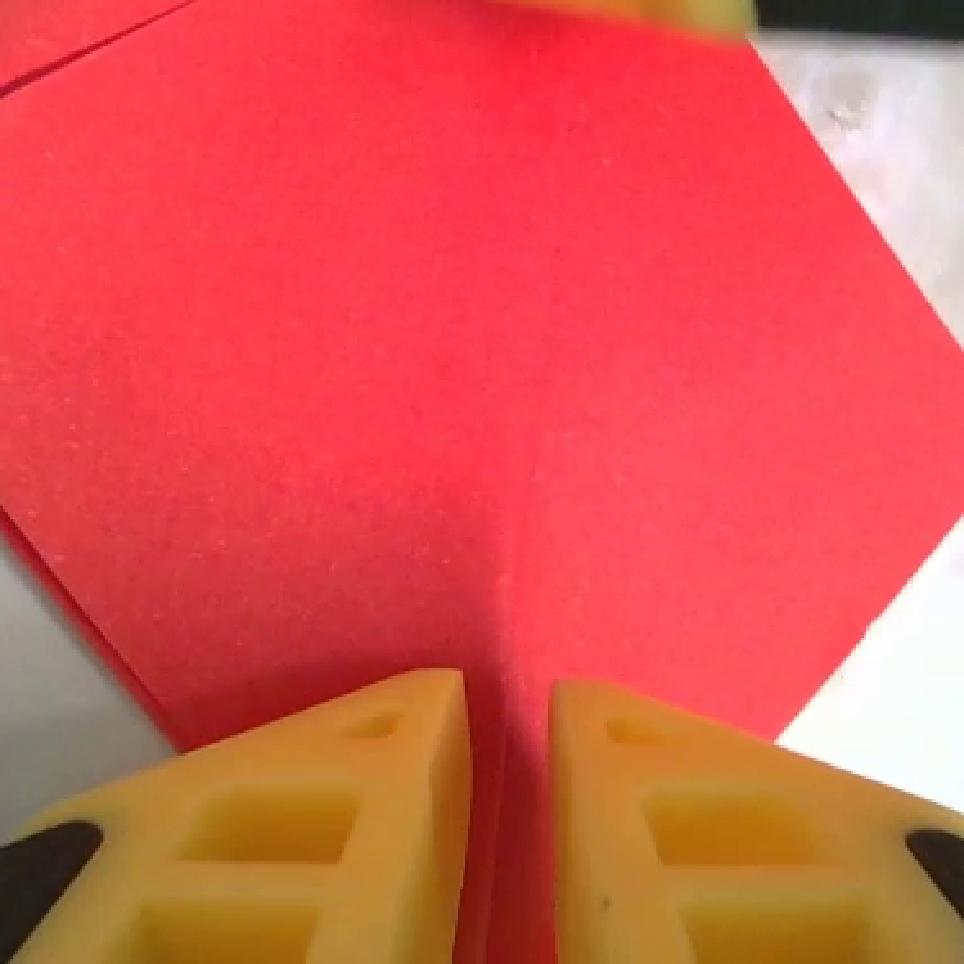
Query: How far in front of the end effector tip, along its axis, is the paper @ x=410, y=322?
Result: 1.9 cm
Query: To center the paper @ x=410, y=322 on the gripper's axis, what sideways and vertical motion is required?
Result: 0.9 cm left and 3.2 cm up
